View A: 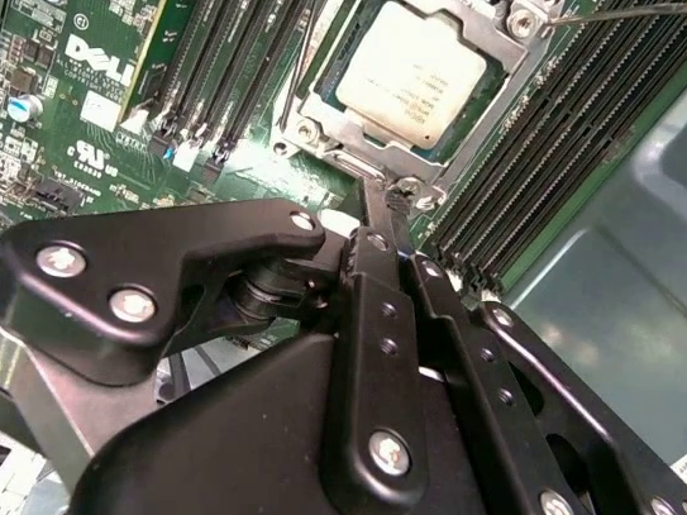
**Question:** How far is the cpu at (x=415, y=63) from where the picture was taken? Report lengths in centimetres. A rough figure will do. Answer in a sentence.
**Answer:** The cpu at (x=415, y=63) sits 17 cm from the camera.

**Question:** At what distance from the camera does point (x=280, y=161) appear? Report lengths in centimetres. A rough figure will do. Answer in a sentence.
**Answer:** The distance from the camera to point (x=280, y=161) is 20 cm.

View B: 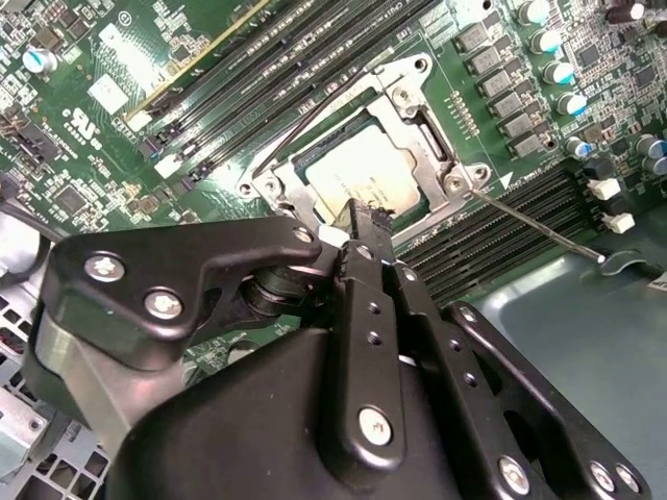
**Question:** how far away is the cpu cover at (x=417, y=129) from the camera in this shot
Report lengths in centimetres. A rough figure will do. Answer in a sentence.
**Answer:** Looking through the camera, the cpu cover at (x=417, y=129) is about 17 cm away.

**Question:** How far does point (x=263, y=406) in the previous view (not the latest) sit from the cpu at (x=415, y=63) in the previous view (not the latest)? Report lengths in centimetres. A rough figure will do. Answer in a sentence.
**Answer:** Point (x=263, y=406) in the previous view (not the latest) lies at a distance from the cpu at (x=415, y=63) in the previous view (not the latest) of about 14 cm.

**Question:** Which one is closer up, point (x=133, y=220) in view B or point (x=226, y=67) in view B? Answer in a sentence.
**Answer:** Of point (x=226, y=67) in view B and point (x=133, y=220) in view B, the one nearer the lens is point (x=226, y=67) in view B.

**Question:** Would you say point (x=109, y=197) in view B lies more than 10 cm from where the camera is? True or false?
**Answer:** True.

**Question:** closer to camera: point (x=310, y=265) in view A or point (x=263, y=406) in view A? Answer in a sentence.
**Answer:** Point (x=310, y=265) in view A and point (x=263, y=406) in view A differ in depth, and the closer of them is point (x=263, y=406) in view A.

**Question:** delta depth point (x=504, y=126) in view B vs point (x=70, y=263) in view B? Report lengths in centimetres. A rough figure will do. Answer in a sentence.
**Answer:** With point (x=70, y=263) in view B set to zero depth, point (x=504, y=126) in view B sits at 11 cm.

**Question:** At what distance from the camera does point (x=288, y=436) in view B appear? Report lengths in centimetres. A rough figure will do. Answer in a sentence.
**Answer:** From the look of it, point (x=288, y=436) in view B is 6 cm from the camera.

